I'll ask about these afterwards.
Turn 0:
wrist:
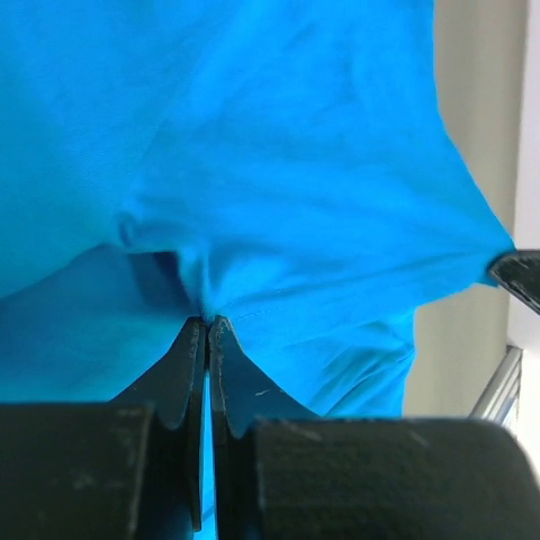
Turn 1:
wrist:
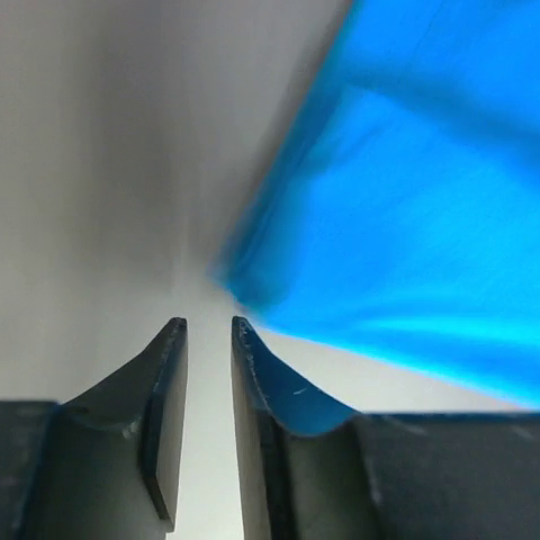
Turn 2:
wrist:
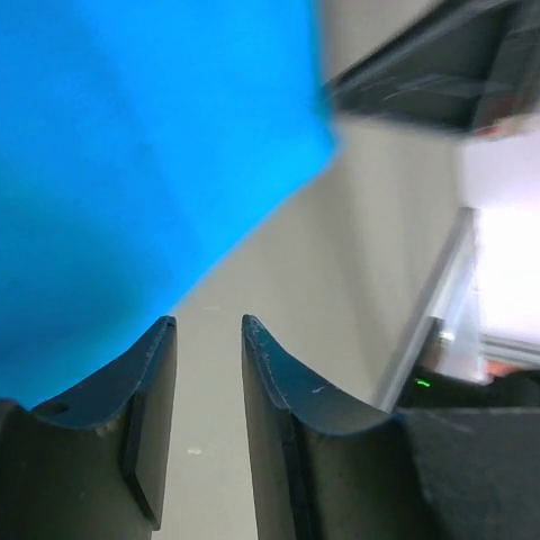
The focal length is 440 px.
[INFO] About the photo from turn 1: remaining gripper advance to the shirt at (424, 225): 1.8 centimeters
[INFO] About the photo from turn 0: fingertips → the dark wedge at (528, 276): 15.5 centimeters
